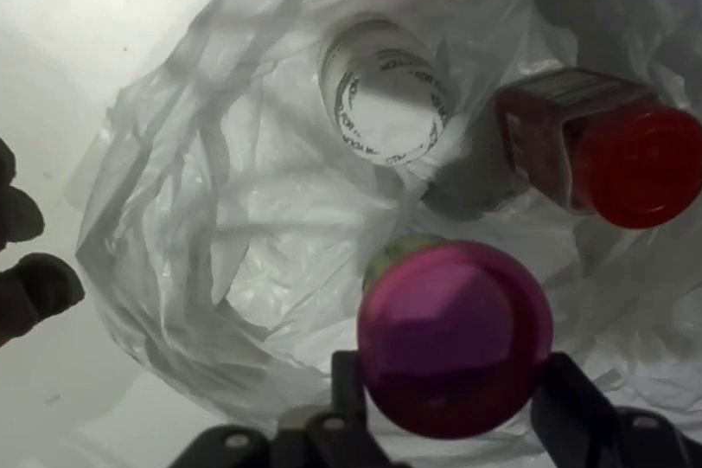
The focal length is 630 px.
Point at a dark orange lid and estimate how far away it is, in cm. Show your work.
Pixel: (642, 156)
Endpoints: (582, 134), (699, 193)
Size in the image = √((699 - 582)² + (193 - 134)²) = 131 px
Real size ≈ 4.6 cm
Depth = focal length × real size / size in the image = 630 × 4.6 / 131 = 22.1 cm
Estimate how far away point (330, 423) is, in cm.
12.5
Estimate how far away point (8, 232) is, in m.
0.30
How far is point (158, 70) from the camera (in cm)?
25.1
